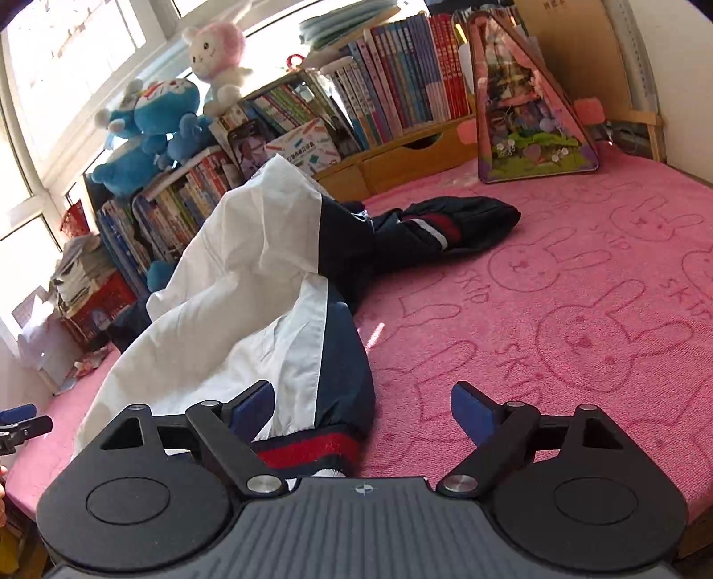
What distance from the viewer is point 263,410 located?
12.1 cm

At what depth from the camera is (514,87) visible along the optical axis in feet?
1.09

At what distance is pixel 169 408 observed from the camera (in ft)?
0.89

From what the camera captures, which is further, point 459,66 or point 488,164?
point 459,66

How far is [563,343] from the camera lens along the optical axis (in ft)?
0.58

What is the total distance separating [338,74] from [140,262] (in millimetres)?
599

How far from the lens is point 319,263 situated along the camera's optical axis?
0.28 m

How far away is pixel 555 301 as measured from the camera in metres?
0.21

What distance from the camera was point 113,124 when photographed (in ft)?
1.56

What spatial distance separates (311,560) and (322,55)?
69.0 cm

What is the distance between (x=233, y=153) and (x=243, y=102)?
0.11 m

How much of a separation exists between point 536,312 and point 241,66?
719mm

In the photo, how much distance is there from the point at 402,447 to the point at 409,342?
88mm

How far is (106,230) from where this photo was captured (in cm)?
60.2

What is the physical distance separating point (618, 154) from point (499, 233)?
0.28 m

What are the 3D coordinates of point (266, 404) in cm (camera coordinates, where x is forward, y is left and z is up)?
(12.4, 3.8, -3.9)

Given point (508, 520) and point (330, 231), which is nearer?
point (508, 520)

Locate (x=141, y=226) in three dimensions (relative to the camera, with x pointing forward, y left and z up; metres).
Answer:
(0.633, 0.513, 0.186)

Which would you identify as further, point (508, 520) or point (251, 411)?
point (251, 411)

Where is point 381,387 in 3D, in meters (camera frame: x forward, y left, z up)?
(0.216, -0.012, -0.054)

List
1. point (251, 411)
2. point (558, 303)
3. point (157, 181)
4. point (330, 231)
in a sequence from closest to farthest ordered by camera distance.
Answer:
1. point (251, 411)
2. point (558, 303)
3. point (330, 231)
4. point (157, 181)

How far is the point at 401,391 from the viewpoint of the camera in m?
0.21

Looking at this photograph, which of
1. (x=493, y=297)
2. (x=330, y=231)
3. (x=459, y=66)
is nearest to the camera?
(x=493, y=297)
